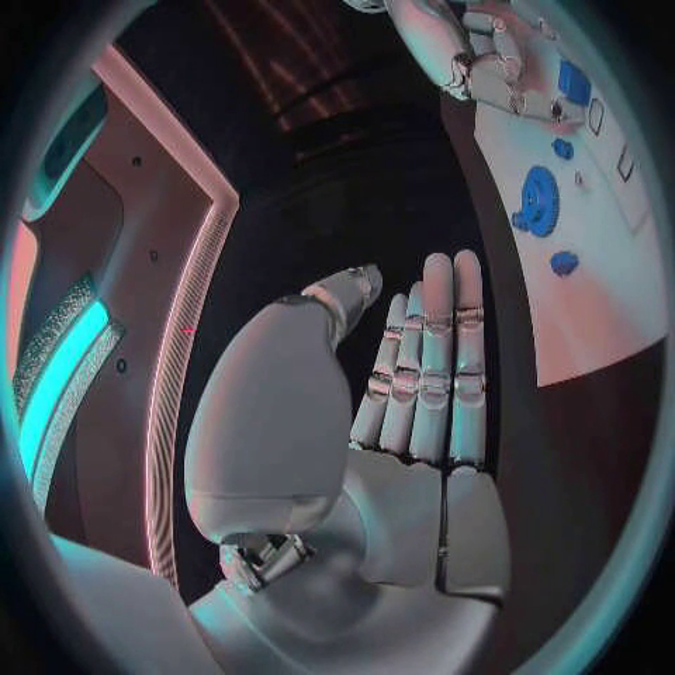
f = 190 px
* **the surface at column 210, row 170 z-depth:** 1457 mm
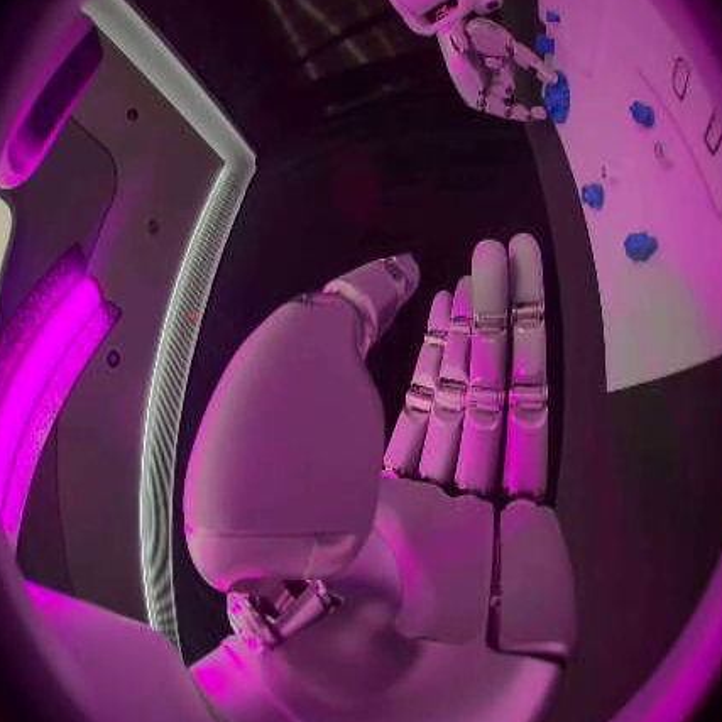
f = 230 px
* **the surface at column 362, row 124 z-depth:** 1014 mm
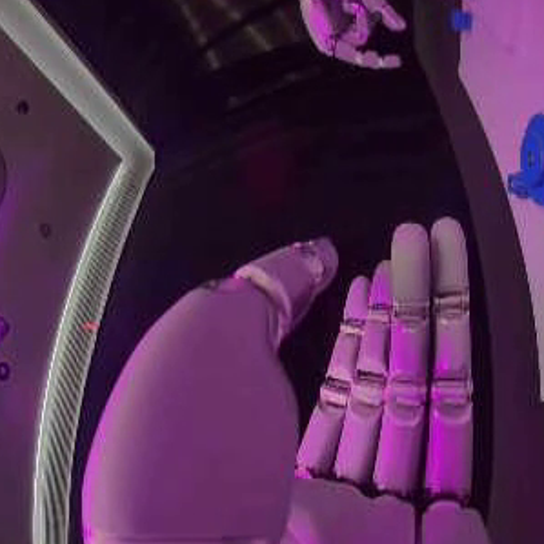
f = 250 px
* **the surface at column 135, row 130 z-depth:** 1904 mm
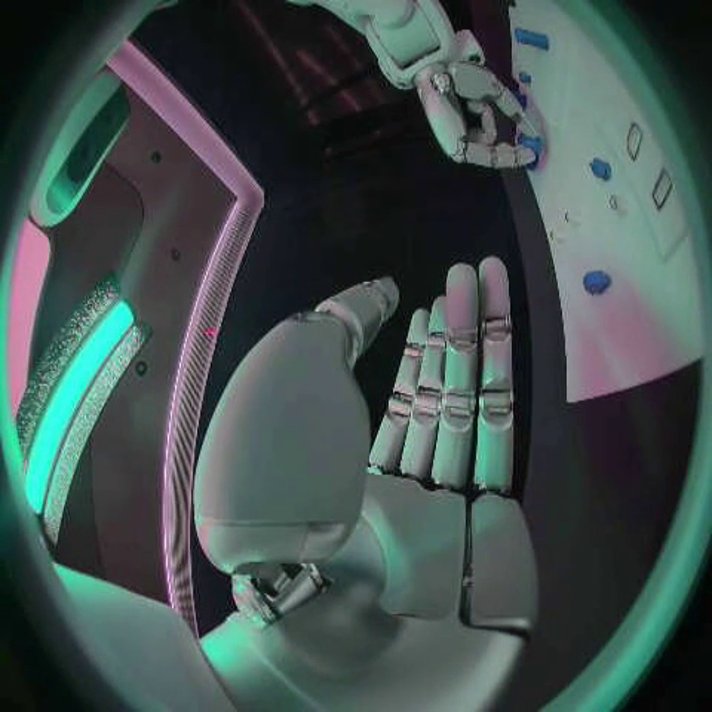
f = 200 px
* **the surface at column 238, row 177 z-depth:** 1506 mm
